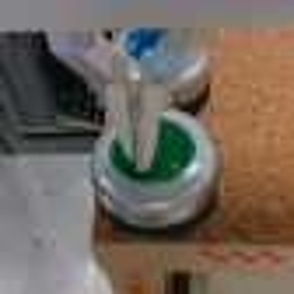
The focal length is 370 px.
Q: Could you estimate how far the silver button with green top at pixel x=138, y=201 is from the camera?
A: 177 mm
